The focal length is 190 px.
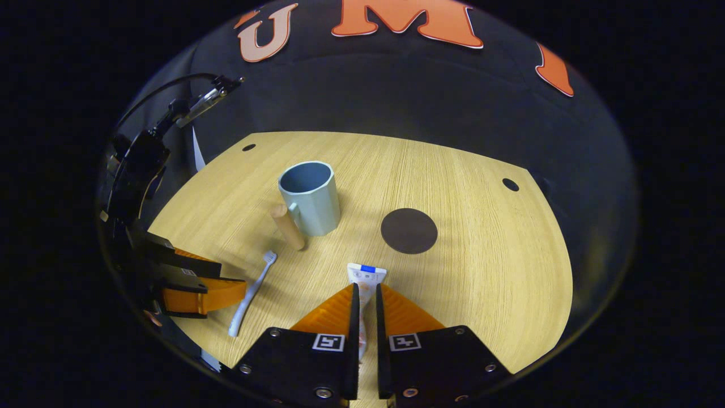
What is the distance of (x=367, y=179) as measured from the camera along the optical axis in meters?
0.35

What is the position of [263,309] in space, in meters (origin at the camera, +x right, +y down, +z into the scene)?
(-0.132, 0.150, 0.175)

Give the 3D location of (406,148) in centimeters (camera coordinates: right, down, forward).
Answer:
(11.3, -18.1, 44.7)

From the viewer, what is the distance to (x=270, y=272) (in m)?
0.21

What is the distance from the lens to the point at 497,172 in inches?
14.89

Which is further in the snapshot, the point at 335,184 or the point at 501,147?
the point at 501,147

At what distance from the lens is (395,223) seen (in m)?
0.27

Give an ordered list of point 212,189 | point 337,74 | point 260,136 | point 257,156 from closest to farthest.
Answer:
point 337,74, point 212,189, point 257,156, point 260,136

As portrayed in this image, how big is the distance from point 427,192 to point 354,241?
0.17 m

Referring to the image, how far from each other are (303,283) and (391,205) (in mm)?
196

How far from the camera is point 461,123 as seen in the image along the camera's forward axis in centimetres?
34.6

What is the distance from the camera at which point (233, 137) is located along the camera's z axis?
47.6 cm

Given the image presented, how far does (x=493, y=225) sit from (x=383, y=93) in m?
0.39

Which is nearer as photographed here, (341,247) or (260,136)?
(341,247)

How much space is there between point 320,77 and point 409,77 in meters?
0.21

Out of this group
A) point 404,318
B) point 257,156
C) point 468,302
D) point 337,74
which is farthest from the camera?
point 257,156

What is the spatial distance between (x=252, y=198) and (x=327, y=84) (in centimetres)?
35.5

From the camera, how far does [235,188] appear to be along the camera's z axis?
1.132 ft

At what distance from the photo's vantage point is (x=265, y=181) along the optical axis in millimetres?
356

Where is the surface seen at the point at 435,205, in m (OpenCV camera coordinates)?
(0.126, -0.006, 0.301)

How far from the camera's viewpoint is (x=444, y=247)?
0.790ft

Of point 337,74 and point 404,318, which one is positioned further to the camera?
point 337,74

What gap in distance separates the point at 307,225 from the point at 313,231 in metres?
0.02
